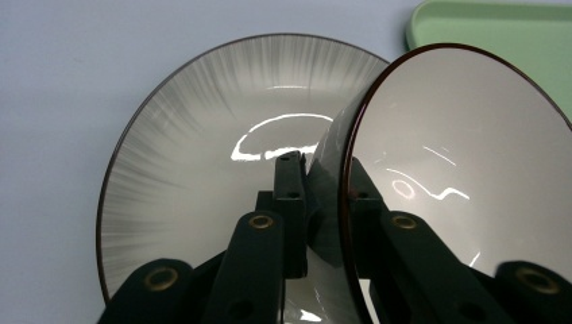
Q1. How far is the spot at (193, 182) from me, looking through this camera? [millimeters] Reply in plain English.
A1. Seen from the camera, the spot at (193, 182) lies at a depth of 142 millimeters.

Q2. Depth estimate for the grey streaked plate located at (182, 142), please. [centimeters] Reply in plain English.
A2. In this image, the depth of the grey streaked plate located at (182, 142) is roughly 14.1 centimeters.

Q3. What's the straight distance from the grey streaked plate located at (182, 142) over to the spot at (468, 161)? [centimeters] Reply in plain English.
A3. The distance from the grey streaked plate located at (182, 142) to the spot at (468, 161) is 13.3 centimeters.

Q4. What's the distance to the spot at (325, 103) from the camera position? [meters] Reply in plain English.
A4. The estimated depth of the spot at (325, 103) from the camera is 0.170 meters.

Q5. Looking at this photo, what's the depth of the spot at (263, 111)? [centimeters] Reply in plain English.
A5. In this image, the depth of the spot at (263, 111) is roughly 16.1 centimeters.

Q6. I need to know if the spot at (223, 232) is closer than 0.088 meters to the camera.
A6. no

